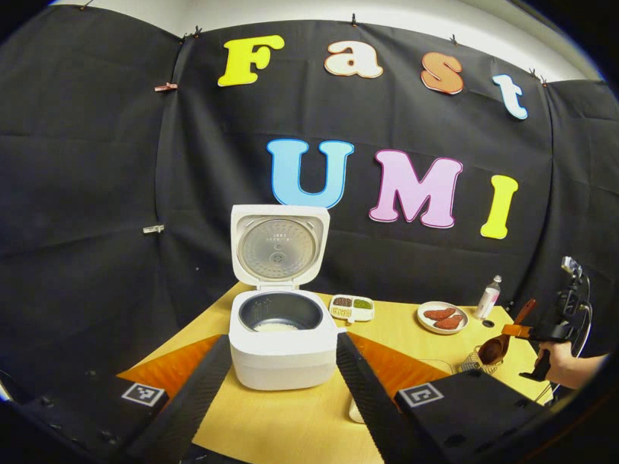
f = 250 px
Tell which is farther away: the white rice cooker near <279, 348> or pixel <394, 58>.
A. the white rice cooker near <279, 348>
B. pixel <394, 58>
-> B
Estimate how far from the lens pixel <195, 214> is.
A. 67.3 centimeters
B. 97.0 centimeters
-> B
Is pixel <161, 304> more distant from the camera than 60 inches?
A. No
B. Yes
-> A
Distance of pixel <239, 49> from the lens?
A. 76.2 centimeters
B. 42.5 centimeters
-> A
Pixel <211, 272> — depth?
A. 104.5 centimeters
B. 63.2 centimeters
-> A
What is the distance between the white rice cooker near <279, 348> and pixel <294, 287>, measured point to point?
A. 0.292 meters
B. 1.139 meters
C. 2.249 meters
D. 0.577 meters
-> A
